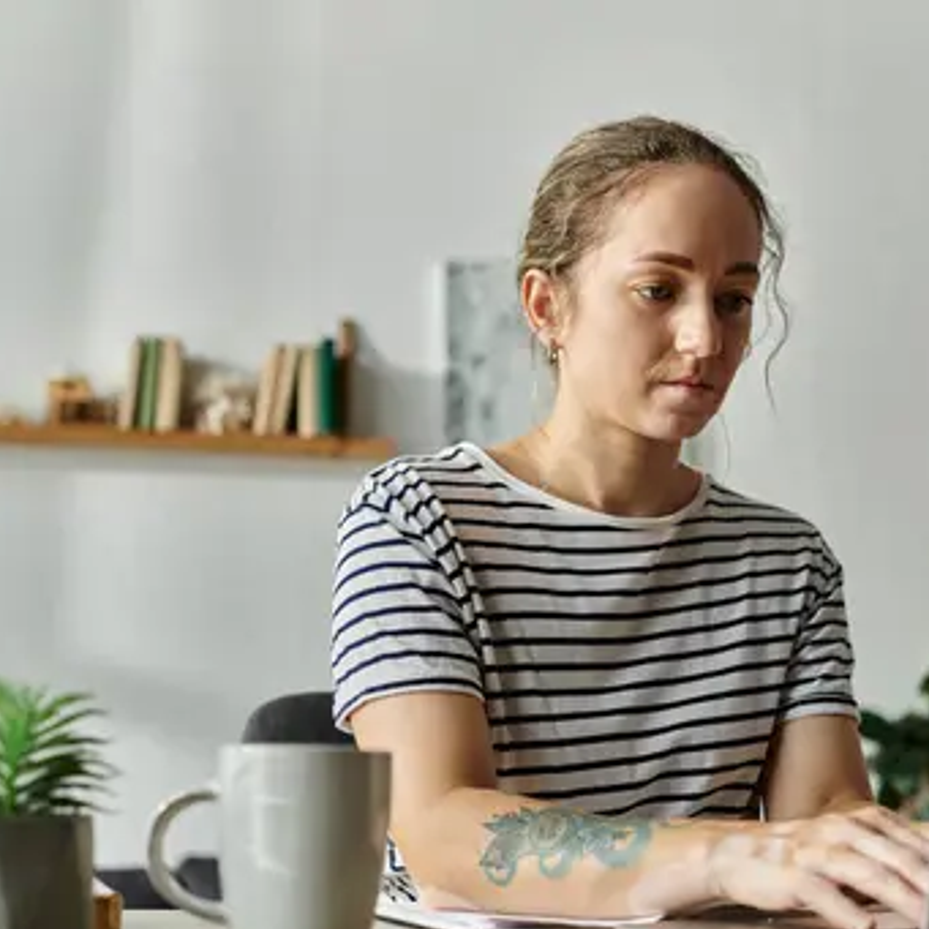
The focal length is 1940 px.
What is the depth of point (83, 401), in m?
3.508
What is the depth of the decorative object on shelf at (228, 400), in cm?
357.4
